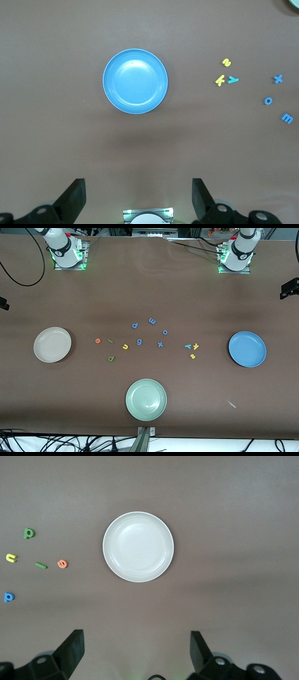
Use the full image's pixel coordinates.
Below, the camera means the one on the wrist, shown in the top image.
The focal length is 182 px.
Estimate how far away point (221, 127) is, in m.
0.622
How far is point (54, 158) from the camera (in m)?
0.639
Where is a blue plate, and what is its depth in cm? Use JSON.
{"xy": [135, 81], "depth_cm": 57.0}
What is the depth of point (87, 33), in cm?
53.8
